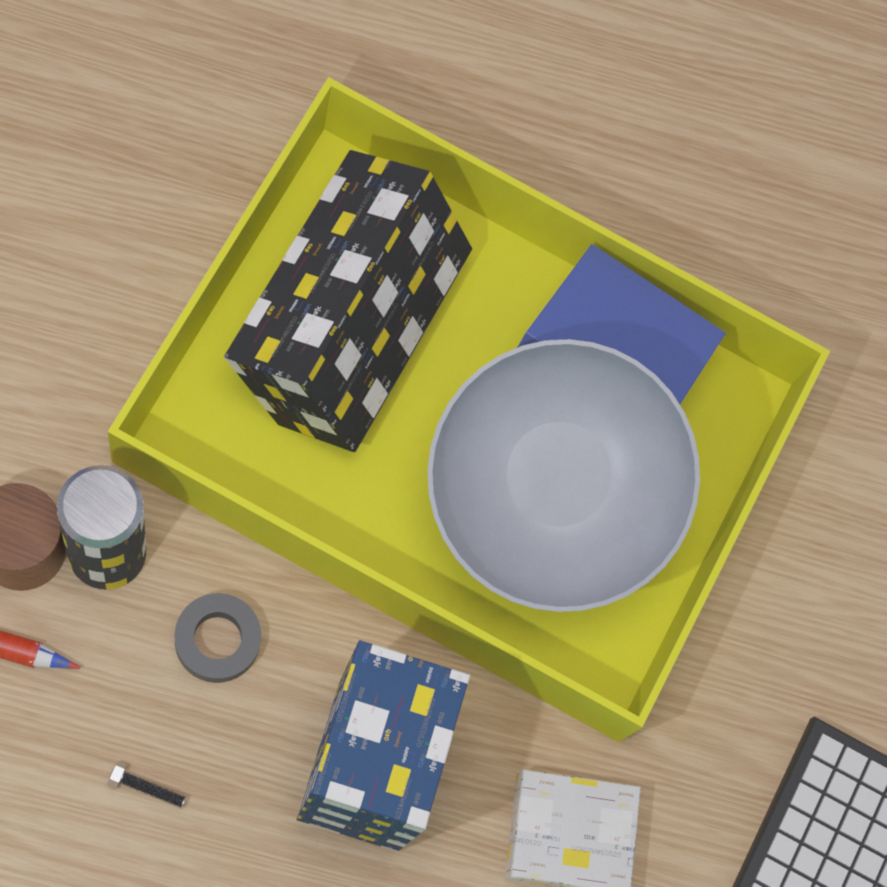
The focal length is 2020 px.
the box at (x=350, y=300) end-to-end length (m):
0.20
width across the box at (x=350, y=300) (m):
0.12
the roll of tape real width (m):
0.06
object width the bowl (m):
0.18
